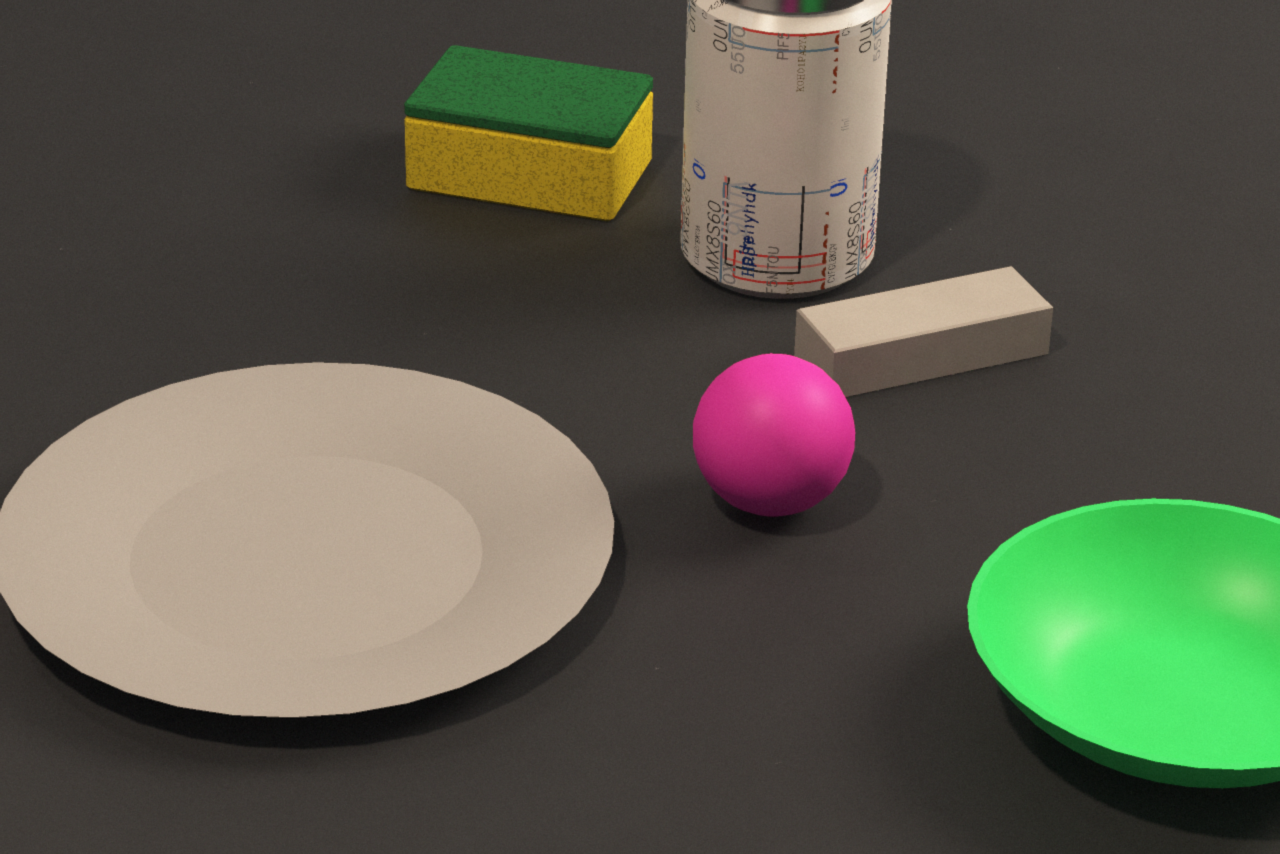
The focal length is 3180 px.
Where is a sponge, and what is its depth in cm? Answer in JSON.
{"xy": [529, 132], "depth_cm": 128.1}
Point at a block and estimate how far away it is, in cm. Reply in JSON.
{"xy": [925, 331], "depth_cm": 118.5}
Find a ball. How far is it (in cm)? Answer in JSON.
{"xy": [773, 435], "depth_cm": 108.3}
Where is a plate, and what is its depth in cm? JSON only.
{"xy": [303, 539], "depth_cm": 109.6}
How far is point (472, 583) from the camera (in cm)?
107.6
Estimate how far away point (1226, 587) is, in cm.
106.7
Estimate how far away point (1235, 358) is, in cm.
121.5
